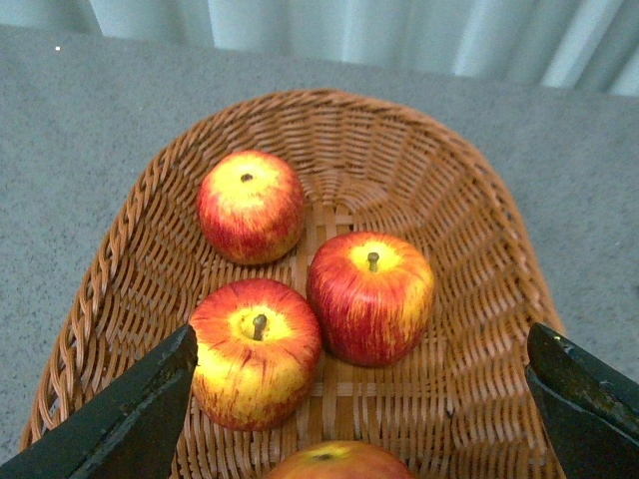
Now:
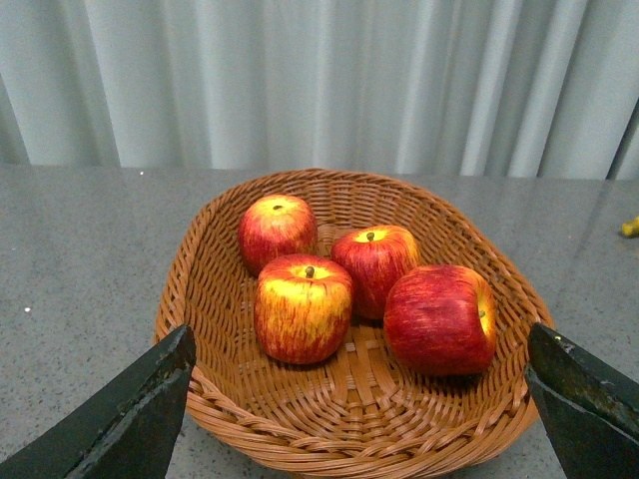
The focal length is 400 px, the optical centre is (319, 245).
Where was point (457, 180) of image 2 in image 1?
[535, 93]
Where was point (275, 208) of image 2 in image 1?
[243, 178]
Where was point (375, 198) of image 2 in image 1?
[402, 145]
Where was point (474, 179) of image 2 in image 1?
[560, 94]
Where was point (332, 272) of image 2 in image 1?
[291, 330]
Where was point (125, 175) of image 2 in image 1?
[104, 50]
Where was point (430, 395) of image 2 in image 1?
out of view
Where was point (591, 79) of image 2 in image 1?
out of view
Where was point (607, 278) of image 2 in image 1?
out of view
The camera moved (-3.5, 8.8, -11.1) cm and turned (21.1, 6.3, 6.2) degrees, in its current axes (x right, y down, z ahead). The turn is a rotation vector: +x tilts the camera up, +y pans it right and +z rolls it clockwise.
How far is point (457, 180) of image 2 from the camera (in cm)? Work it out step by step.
Same point in image 1: (535, 93)
Lens distortion: small
Without the rotation = (535, 93) rotated by (-21.1, -6.3, -6.2) degrees = (460, 233)
Shift in y = 233 - 180 = 53 px
Pixels from centre = 233 - 245 = -12 px
Depth = (focal length * move down - pixels from centre * move ahead) / shift = (400 * 8.8 - (-12) * (-11.1)) / 53 = (3520 - 133.2) / 53 = 3386.8 / 53 = 63.9 cm
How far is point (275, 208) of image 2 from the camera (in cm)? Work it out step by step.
Same point in image 1: (243, 178)
Lens distortion: small
Without the rotation = (243, 178) rotated by (-21.1, -6.3, -6.2) degrees = (196, 339)
Shift in y = 339 - 208 = 131 px
Pixels from centre = 339 - 245 = 94 px
Depth = (focal length * move down - pixels from centre * move ahead) / shift = (400 * 8.8 - 94 * (-11.1)) / 131 = (3520 - (-1043.4)) / 131 = 4563.4 / 131 = 34.8 cm
